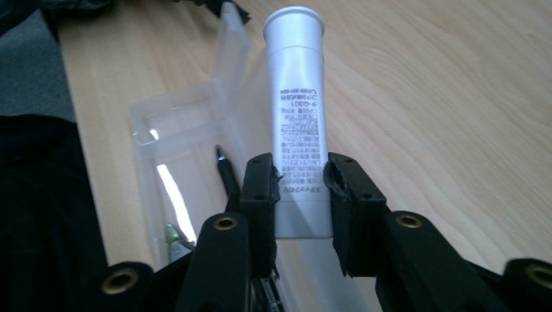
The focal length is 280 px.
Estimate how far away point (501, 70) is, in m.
0.254
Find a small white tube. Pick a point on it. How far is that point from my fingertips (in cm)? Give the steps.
Where the fingertips would meet: pixel (297, 172), depth: about 11.2 cm
Small white tube: pixel (293, 25), depth: about 11.8 cm
Ahead = object depth - fingertip depth = 11.8 - 11.2 = 0.6 cm
Right of the fingertips: about -0.1 cm
Down from the fingertips: about -6.1 cm
Distance = sqrt(ahead^2 + right^2 + down^2) = sqrt(0.6^2 + (-0.1)^2 + (-6.1)^2) = 6.1 cm
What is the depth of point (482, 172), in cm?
21.6
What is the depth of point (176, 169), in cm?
22.7
